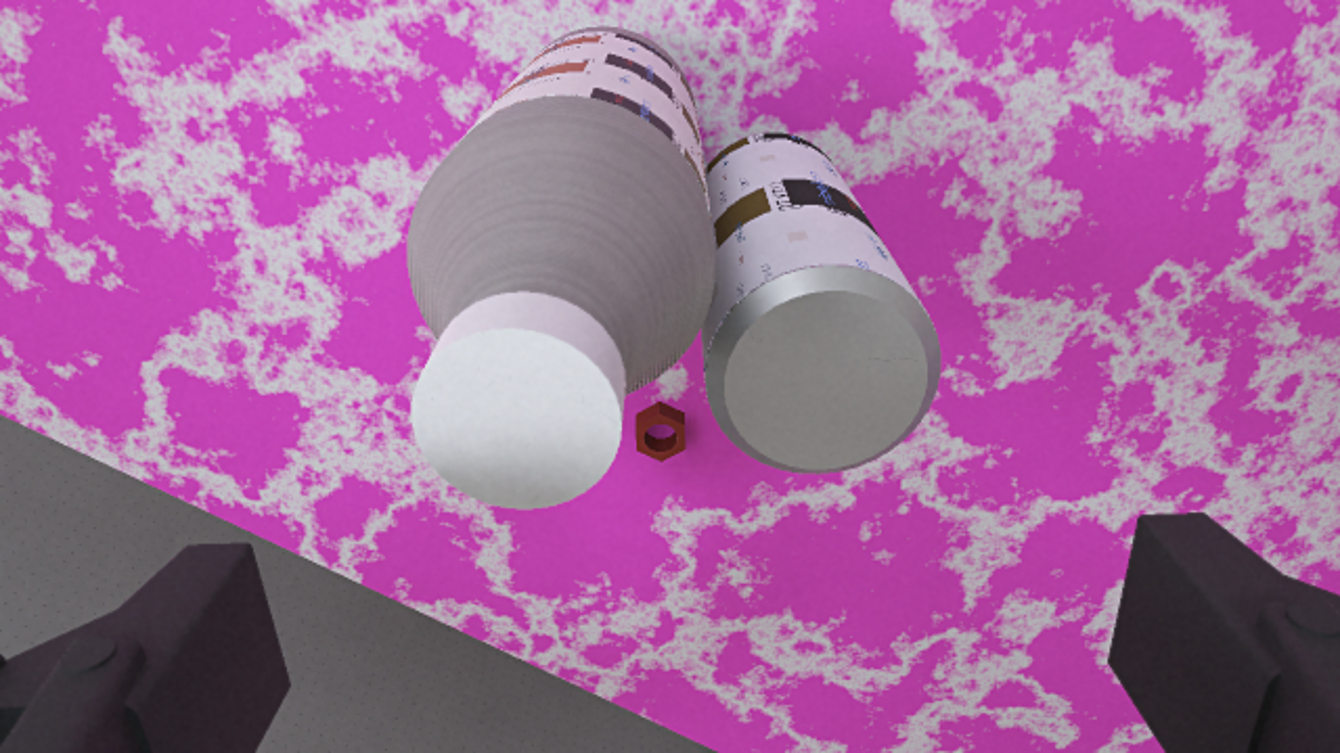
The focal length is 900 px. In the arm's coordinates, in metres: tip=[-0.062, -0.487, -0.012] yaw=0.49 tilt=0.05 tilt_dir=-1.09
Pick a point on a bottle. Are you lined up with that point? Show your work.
Bottle: pixel (551, 235)
Going straight down, the gripper lands at: (684, 338)
Offset right in the picture ≈ -0.021 m
Offset up in the picture ≈ 0.029 m
Picture right, in the arm's axes = (cos(yaw), sin(yaw)) = (cos(0.49), sin(0.49)) = (0.882, 0.471)
Picture up, in the arm's axes = (-sin(yaw), cos(yaw)) = (-0.471, 0.882)
Move = offset right × picture right + offset up × picture up = -0.021 × (0.882, 0.471) + 0.029 × (-0.471, 0.882) = (-0.032, 0.016) m
Goal = tip + move = (-0.062, -0.487) + (-0.032, 0.016) = (-0.094, -0.471) m
Distance to move = √((-0.032)² + 0.016²) = 0.036 m
Lined up (within 0.02 m)? 0.036 ≥ 0.02, so no
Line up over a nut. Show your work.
Nut: pixel (654, 444)
Going straight down, the gripper lands at: (684, 338)
Offset right in the picture ≈ -0.013 m
Offset up in the picture ≈ -0.113 m
Picture right, in the arm's axes = (cos(yaw), sin(yaw)) = (cos(0.49), sin(0.49)) = (0.882, 0.471)
Picture up, in the arm's axes = (-sin(yaw), cos(yaw)) = (-0.471, 0.882)
Move = offset right × picture right + offset up × picture up = -0.013 × (0.882, 0.471) + (-0.113) × (-0.471, 0.882) = (0.042, -0.106) m
Goal = tip + move = (-0.062, -0.487) + (0.042, -0.106) = (-0.020, -0.593) m
Distance to move = √(0.042² + (-0.106)²) = 0.114 m
Lined up before the move (within 0.02 m)? 0.114 ≥ 0.02, so no
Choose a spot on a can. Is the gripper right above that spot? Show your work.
Can: pixel (809, 314)
Going straight down, the gripper lands at: (684, 338)
Offset right in the picture ≈ 0.027 m
Offset up in the picture ≈ -0.002 m
Picture right, in the arm's axes = (cos(yaw), sin(yaw)) = (cos(0.49), sin(0.49)) = (0.882, 0.471)
Picture up, in the arm's axes = (-sin(yaw), cos(yaw)) = (-0.471, 0.882)
Move = offset right × picture right + offset up × picture up = 0.027 × (0.882, 0.471) + (-0.002) × (-0.471, 0.882) = (0.025, 0.011) m
Goal = tip + move = (-0.062, -0.487) + (0.025, 0.011) = (-0.037, -0.476) m
Distance to move = √(0.025² + 0.011²) = 0.027 m
Lined up (within 0.02 m)? 0.027 ≥ 0.02, so no
